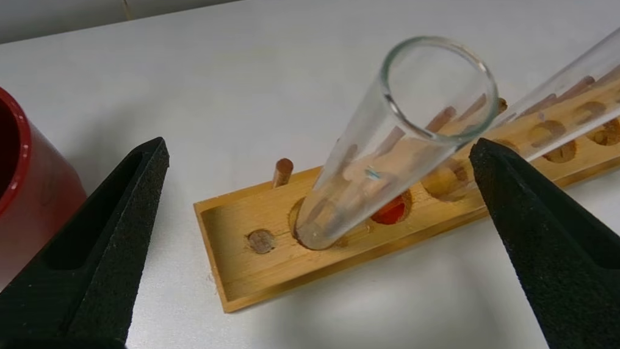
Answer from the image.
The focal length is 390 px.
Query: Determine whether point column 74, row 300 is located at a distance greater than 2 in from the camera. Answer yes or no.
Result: yes
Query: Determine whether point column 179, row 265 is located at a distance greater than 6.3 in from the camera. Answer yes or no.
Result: yes
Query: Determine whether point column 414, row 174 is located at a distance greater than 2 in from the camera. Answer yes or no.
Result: yes
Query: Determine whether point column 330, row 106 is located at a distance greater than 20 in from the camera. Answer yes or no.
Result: no
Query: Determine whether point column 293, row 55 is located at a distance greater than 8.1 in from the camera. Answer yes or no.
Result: yes
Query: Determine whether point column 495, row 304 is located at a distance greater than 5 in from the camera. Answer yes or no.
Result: yes
